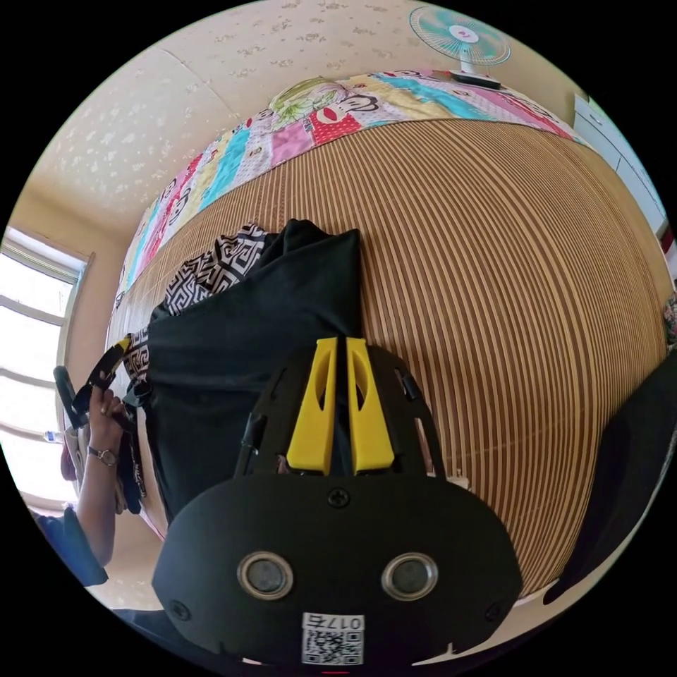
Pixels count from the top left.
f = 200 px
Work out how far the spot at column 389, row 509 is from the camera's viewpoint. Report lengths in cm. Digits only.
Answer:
4.1
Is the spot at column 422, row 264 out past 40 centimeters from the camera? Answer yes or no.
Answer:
no
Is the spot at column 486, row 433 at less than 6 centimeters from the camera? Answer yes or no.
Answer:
no
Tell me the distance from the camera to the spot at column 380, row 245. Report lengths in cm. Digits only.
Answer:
17.6
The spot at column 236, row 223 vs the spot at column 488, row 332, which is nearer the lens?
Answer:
spot at column 488, row 332
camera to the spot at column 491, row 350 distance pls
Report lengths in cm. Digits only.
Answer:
12.8
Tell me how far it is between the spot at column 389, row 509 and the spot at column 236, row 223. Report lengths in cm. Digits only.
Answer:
38.1
